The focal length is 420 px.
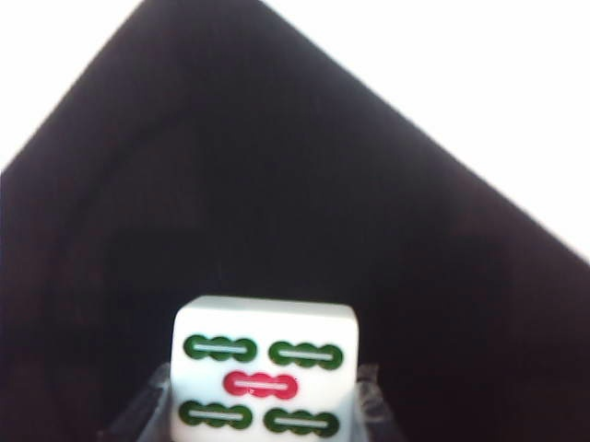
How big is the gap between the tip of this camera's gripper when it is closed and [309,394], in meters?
0.011

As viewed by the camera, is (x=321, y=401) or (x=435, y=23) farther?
(x=435, y=23)

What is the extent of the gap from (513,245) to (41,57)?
14.5 centimetres

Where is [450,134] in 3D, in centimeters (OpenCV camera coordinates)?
(4.1, -2.4, 11.7)

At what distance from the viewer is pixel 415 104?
11.8 centimetres

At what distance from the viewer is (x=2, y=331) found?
0.120 m

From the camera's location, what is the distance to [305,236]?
4.60 inches

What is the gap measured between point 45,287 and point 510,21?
0.150 m

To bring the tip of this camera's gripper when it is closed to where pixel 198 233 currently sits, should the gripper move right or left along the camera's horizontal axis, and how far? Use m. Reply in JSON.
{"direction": "left", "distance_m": 0.020}

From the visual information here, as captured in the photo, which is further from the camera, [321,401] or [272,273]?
[272,273]

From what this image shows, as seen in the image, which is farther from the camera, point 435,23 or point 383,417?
point 435,23

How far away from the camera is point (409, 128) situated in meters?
0.117

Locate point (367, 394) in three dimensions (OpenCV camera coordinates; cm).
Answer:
(1.4, 3.7, 8.9)

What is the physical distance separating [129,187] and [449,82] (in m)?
0.094

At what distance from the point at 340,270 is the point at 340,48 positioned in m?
0.063

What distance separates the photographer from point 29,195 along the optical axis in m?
0.119

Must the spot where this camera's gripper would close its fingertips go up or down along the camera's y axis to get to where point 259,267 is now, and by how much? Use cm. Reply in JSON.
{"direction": "up", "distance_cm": 2.5}

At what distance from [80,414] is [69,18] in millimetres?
114

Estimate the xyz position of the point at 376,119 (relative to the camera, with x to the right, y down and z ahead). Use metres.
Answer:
(0.021, -0.029, 0.117)

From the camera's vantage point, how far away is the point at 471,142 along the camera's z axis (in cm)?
11.7

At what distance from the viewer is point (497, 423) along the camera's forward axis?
4.54 inches

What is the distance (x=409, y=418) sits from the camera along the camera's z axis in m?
0.116

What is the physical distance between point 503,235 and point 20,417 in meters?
0.146

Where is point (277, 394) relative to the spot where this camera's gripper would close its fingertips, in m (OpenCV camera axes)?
(0.003, 0.002, 0.002)

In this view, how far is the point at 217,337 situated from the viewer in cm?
9.8
